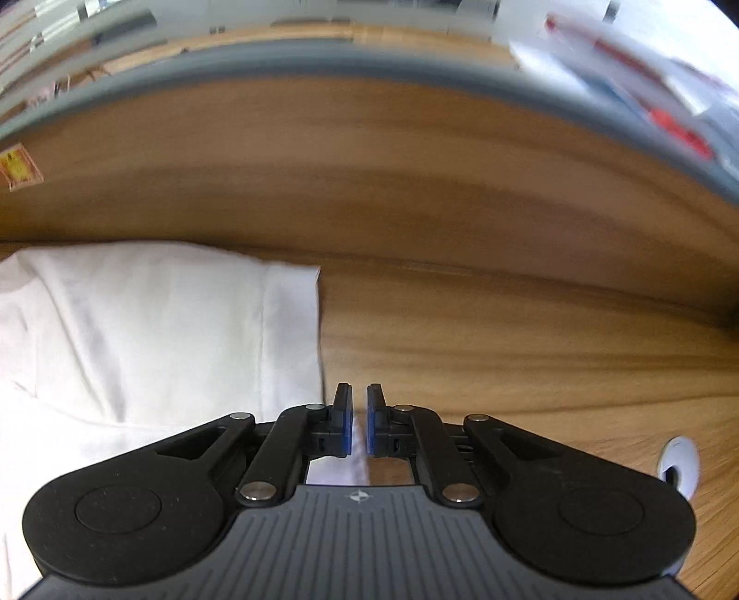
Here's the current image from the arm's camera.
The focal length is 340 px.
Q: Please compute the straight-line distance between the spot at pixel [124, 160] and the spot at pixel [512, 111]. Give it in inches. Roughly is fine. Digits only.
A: 8
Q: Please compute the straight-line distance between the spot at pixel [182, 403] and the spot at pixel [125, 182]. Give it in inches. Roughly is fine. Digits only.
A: 5
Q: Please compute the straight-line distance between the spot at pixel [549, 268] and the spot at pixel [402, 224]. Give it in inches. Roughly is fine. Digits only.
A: 4
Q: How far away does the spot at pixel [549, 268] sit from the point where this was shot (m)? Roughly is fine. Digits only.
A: 0.20
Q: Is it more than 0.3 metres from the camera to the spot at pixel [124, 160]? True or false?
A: False
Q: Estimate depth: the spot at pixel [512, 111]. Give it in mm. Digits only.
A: 109
